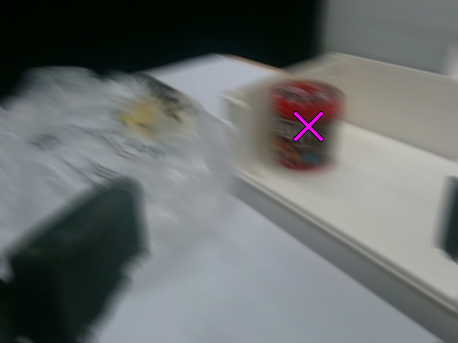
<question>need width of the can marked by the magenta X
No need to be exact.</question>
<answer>6 centimetres.</answer>
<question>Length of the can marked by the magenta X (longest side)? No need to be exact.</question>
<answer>9 centimetres.</answer>
